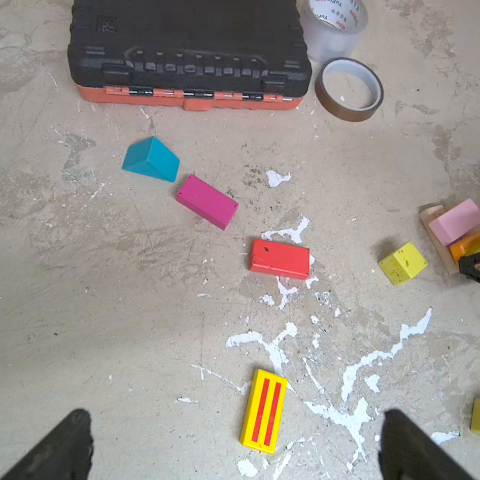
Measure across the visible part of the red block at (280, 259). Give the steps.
Real size ≈ 6.0 cm
Edge pixels: (252, 254), (309, 265)
Apparent size = √((309 − 252)² + (265 − 254)²) = 58 px
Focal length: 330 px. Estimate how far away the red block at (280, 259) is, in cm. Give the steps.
Depth = focal length × real size ÷ apparent size = 330 × 6.0 ÷ 58 = 34.1 cm
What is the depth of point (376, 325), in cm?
34.6
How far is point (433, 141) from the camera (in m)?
0.456
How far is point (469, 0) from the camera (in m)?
0.604
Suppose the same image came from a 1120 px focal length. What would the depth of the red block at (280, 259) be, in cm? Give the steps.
Depth = focal length × real size ÷ apparent size = 1120 × 6.0 ÷ 58 = 115.9 cm
